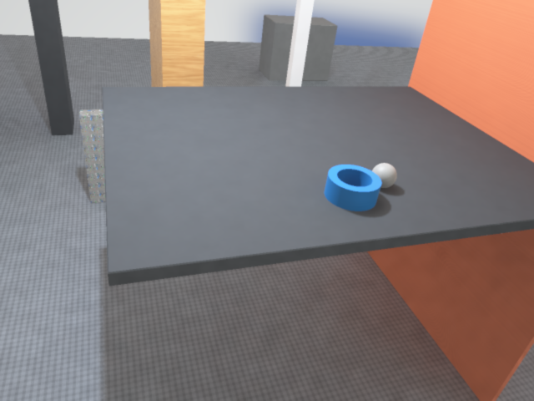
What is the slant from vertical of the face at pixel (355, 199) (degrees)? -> 0°.
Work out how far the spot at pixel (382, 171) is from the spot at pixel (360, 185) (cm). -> 5.7 centimetres.
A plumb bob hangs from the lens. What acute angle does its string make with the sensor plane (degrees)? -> 33°.
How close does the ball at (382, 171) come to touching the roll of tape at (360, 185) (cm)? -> 1.4 centimetres.
